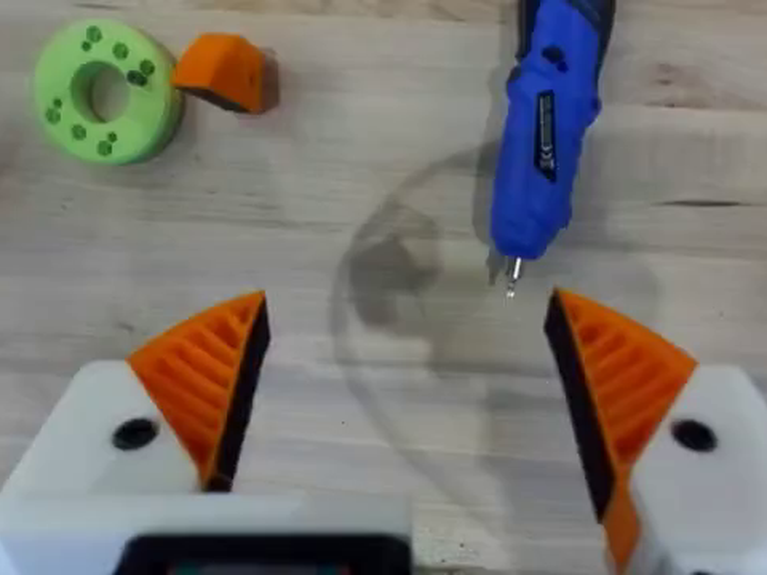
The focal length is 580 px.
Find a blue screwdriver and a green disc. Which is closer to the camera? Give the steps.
Blue screwdriver: at (564, 26), depth ≈ 32.5 cm
Green disc: at (96, 45), depth ≈ 35.9 cm
Comparison: 32.5 < 35.9
Answer: blue screwdriver
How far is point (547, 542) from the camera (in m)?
0.41
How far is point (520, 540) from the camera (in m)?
0.41
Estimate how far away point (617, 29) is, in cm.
36.0
